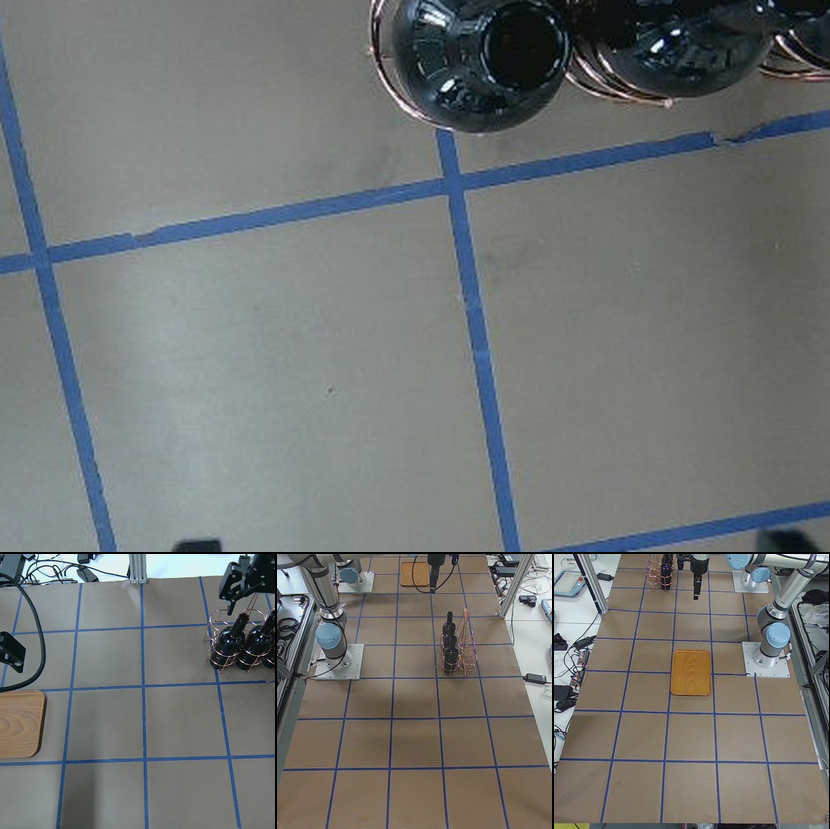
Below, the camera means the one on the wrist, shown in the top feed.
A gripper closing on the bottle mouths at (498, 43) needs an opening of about 23 mm.
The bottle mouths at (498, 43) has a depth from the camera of 248 mm.
